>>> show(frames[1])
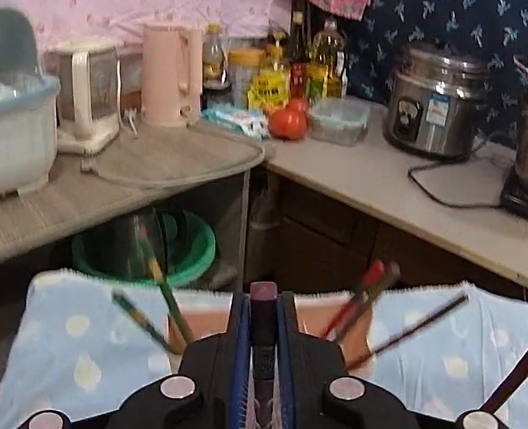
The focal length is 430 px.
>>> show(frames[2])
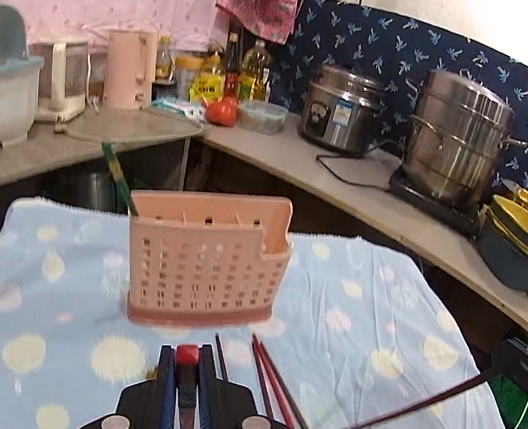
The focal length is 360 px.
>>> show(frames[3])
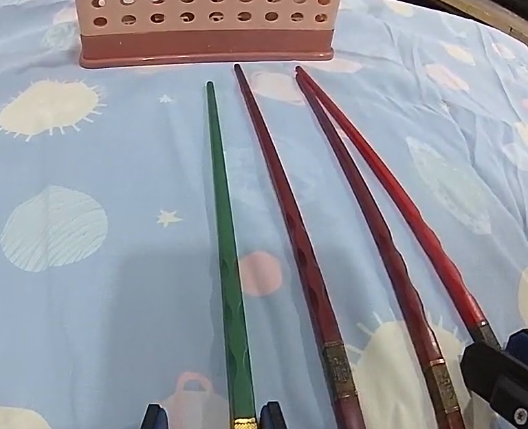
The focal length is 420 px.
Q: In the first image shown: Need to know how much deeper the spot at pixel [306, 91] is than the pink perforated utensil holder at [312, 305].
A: 827 millimeters
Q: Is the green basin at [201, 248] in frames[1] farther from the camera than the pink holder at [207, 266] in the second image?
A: yes
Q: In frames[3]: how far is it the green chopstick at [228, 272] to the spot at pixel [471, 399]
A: 102 millimeters
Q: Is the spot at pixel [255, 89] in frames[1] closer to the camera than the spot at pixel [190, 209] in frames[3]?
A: no
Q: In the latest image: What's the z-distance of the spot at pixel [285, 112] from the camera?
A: 236 millimeters
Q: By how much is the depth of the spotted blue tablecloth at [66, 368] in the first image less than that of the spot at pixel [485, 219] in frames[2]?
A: 353 millimeters
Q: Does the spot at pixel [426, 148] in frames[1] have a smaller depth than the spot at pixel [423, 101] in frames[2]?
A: no
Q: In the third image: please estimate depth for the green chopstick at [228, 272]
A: 152 millimeters
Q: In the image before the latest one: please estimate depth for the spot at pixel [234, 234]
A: 360 millimeters
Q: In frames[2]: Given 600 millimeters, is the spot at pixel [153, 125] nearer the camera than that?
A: no
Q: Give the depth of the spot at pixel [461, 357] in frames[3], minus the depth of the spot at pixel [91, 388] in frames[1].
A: -288 millimeters
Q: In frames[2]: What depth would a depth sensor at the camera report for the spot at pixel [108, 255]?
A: 470 millimeters
